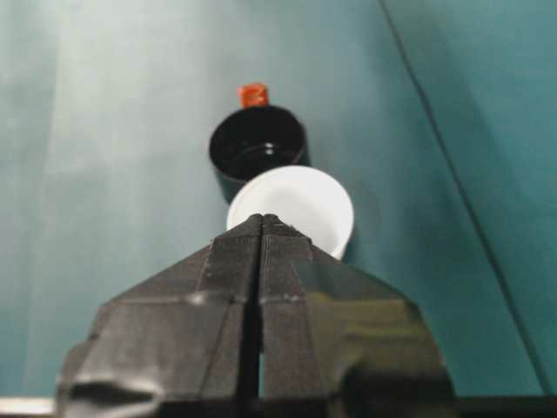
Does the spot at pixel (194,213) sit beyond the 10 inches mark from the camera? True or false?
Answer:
True.
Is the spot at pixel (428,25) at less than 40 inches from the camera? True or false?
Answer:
True.
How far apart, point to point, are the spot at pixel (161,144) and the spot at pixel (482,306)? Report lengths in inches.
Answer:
11.7 inches.
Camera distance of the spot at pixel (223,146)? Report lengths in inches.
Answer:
16.3 inches.
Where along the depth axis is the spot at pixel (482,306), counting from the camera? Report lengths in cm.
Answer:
35.8 centimetres.
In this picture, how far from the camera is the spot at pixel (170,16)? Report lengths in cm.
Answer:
59.0 centimetres.
